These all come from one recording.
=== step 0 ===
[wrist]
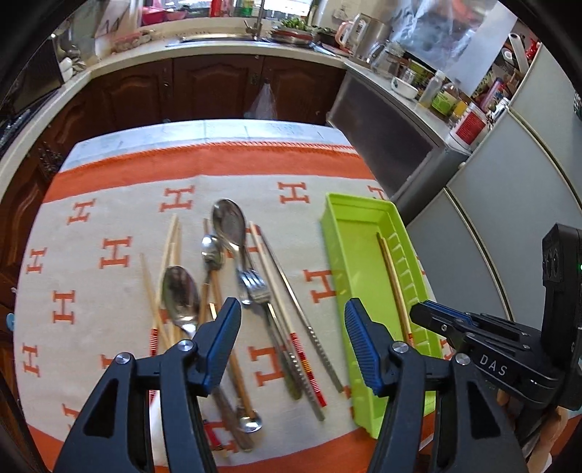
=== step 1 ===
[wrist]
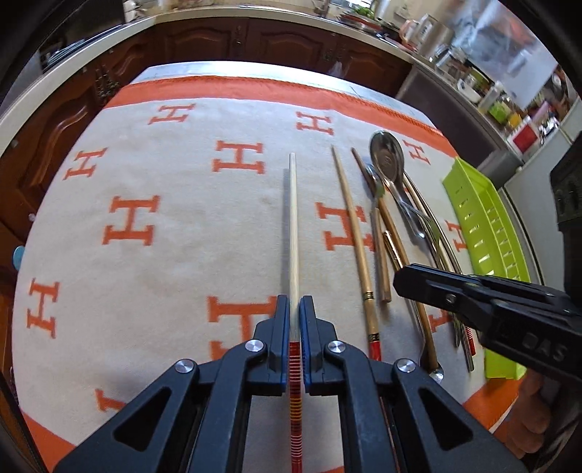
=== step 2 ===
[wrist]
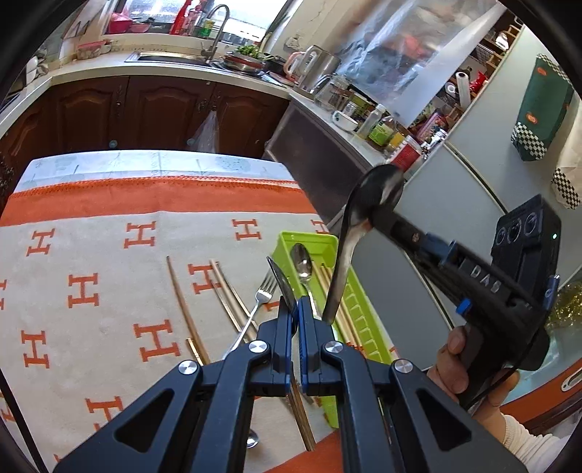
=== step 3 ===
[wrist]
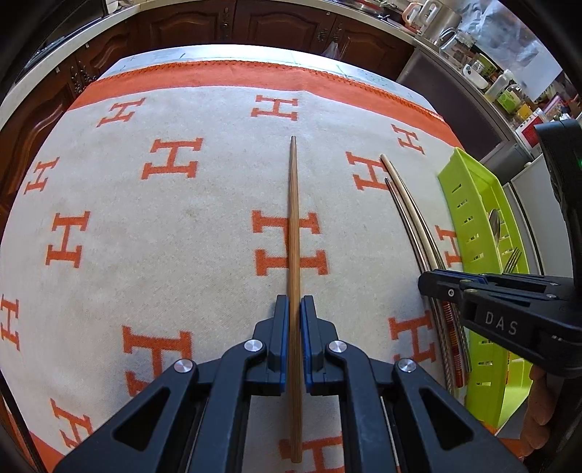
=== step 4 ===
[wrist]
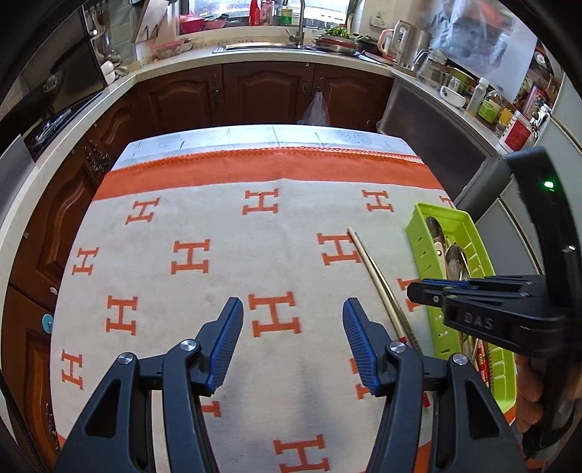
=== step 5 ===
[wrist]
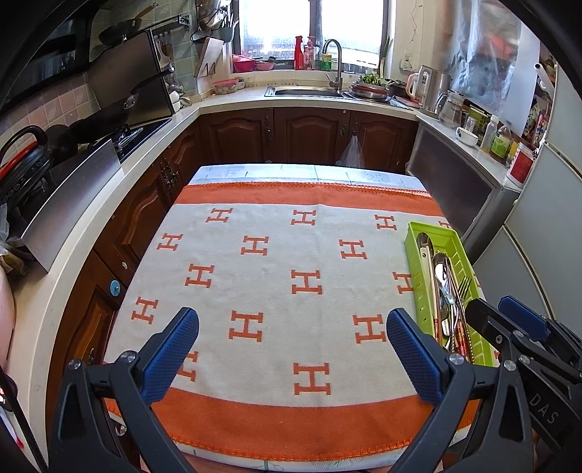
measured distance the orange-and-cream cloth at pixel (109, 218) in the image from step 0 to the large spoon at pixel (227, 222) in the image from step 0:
18.2cm
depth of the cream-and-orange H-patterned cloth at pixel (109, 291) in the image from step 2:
19.9cm
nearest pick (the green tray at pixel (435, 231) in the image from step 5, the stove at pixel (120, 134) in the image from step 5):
The green tray
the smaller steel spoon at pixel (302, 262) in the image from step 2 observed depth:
34.5cm
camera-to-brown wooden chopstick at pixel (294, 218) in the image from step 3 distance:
15.0cm
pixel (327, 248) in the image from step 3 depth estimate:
15.0cm
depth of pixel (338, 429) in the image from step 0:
18.0cm
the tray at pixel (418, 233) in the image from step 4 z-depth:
25.6cm
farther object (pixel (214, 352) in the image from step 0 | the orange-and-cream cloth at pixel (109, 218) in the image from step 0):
The orange-and-cream cloth at pixel (109, 218) in the image from step 0
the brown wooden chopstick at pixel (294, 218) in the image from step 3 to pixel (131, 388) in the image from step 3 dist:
15.5cm
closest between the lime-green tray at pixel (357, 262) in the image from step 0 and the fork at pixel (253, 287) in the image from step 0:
The fork
